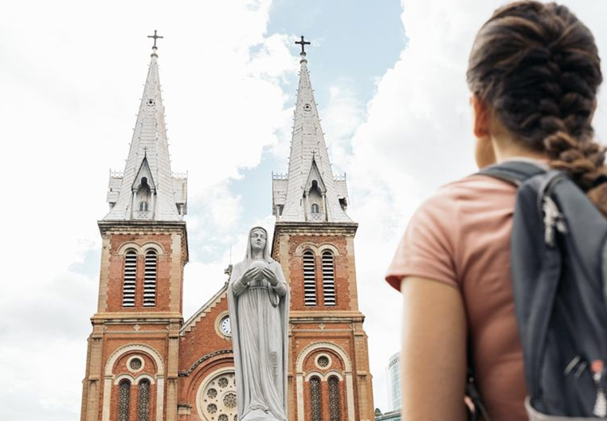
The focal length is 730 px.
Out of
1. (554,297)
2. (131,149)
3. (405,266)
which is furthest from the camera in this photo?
(131,149)

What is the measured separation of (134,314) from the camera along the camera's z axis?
1263 inches

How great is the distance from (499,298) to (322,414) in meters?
31.4

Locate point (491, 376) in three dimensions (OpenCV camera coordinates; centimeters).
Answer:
(34, 30, 129)

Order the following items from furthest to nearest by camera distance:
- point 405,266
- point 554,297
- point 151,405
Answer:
point 151,405, point 405,266, point 554,297

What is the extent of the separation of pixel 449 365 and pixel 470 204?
1.01ft

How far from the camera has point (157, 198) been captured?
35.0 meters

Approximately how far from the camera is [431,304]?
1.30 m

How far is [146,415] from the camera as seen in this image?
30718 mm

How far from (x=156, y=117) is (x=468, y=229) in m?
38.5

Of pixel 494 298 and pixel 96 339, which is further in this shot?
pixel 96 339

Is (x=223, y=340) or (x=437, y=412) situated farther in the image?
(x=223, y=340)

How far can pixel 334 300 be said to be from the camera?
33.4 metres

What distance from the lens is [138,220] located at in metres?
33.8

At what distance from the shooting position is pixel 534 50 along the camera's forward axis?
1.44 meters

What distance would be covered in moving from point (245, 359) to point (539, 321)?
7.56m

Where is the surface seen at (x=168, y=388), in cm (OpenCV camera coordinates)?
(-577, 764, 3116)

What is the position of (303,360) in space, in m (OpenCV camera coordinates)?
(0.02, 6.65, 32.16)

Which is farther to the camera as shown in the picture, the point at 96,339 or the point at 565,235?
the point at 96,339

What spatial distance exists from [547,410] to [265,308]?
7.63 meters

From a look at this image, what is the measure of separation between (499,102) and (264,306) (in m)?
7.34

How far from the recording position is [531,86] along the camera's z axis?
1.46 meters

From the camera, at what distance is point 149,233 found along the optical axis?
110ft
